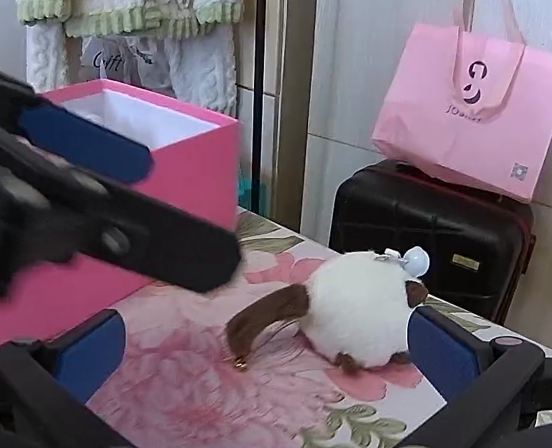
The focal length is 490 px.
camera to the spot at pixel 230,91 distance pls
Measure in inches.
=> 53.9
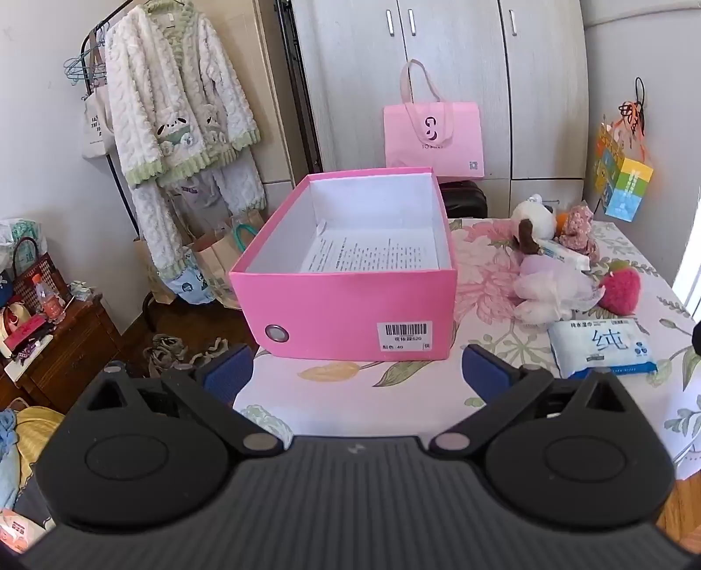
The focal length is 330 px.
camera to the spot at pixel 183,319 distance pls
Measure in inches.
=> 57.0
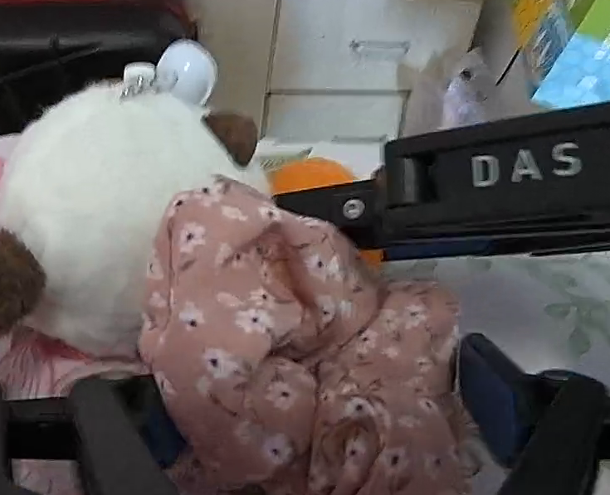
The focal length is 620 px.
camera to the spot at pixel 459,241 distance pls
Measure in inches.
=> 5.4
